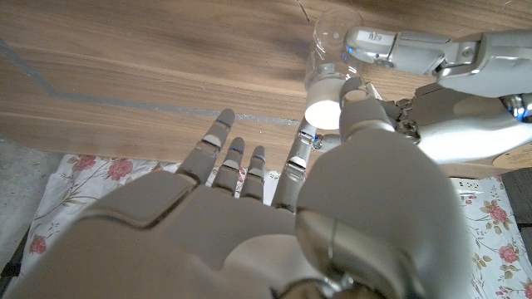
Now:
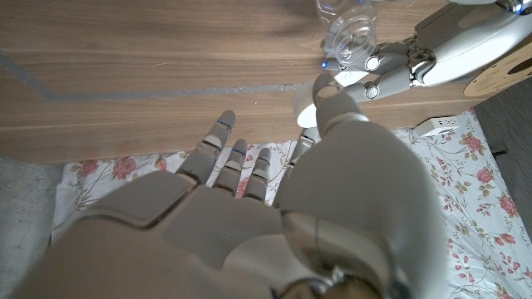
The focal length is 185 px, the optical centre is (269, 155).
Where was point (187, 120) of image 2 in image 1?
[188, 135]
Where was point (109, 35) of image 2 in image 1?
[114, 46]
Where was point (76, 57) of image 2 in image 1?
[81, 61]
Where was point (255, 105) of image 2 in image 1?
[260, 133]
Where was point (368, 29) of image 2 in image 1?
moved
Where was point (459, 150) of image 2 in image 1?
[480, 218]
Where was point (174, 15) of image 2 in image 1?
[181, 37]
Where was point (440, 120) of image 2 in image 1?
[460, 182]
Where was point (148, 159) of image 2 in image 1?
[145, 164]
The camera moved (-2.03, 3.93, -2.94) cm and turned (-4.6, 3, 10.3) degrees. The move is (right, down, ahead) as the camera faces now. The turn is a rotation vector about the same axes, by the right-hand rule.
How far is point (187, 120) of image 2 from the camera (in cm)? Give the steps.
Match in image 1: (188, 135)
Lens distortion: small
Corrected for the turn = (188, 135) rotated by (4.6, -3, -10.3) degrees = (172, 135)
Disparity in x = 172 - 187 = -15 px
Pixels from centre = 172 - 269 = -97 px
Depth = (focal length * move right - pixels from centre * move ahead) / disparity = (185 * (-2.03) - (-97) * (-2.94)) / (-15) = (-375.55 - 285.18) / (-15) = -660.73 / (-15) = 44.0 cm
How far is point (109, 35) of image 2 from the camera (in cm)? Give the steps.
Match in image 1: (114, 46)
Lens distortion: small, but non-square pixels can throw off triangulation
Estimated depth ~ 24.9 cm
